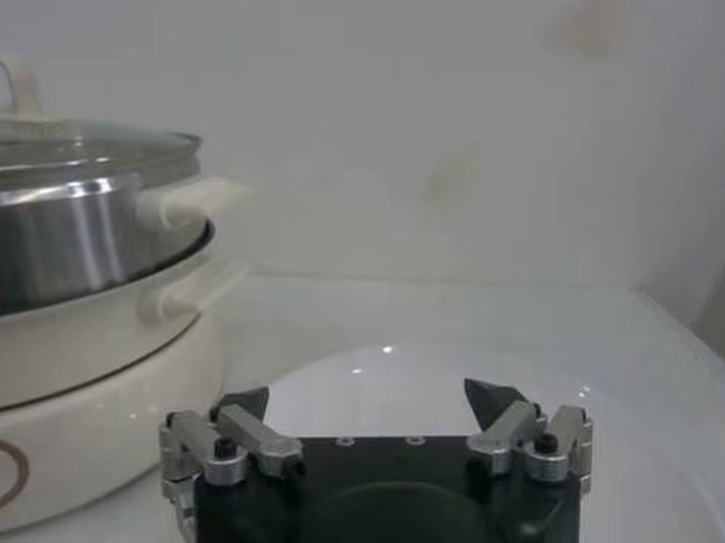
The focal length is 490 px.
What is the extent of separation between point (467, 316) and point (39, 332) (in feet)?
1.476

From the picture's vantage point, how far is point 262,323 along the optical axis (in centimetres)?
57.0

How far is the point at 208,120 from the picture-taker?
65.0 cm

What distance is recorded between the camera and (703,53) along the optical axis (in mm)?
581

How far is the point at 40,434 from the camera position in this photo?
0.280m

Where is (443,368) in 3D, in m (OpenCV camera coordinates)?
(0.075, 0.089, 0.451)

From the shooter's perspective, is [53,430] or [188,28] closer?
[53,430]

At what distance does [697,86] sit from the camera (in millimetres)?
593

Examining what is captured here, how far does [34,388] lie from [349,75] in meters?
0.498

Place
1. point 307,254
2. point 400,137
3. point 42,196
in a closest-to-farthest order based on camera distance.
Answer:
1. point 42,196
2. point 400,137
3. point 307,254

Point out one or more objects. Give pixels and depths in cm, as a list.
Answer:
- plate (387, 369): 44.9 cm
- covered steamer (34, 310): 25.5 cm

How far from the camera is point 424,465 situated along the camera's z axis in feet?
0.484

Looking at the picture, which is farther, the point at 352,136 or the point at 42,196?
the point at 352,136

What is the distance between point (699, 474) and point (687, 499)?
0.060 metres

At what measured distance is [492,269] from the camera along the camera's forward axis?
0.689 meters

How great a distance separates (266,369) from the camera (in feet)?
1.573

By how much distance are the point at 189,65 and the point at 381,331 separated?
0.423m

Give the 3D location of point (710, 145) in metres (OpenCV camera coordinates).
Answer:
(0.431, -0.156, 0.614)
